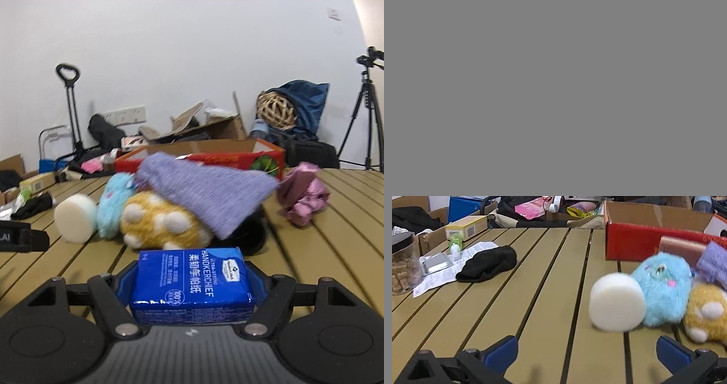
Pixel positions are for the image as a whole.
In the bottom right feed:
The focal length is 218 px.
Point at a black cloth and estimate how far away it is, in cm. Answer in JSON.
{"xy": [487, 263], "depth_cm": 33.7}
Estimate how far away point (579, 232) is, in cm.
55.1
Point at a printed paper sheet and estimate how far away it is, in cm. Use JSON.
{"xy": [443, 273], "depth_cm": 34.7}
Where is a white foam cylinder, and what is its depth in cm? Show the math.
Position in the image: (616, 304)
Edge pixels: (617, 273), (617, 332)
Size in the image = 332 - 273 = 59 px
Actual size: about 6.6 cm
Depth = focal length * actual size / size in the image = 218 * 6.6 / 59 = 24.4 cm
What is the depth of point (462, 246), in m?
0.472
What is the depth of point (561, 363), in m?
0.200
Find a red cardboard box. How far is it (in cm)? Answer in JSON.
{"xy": [647, 242], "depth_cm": 37.4}
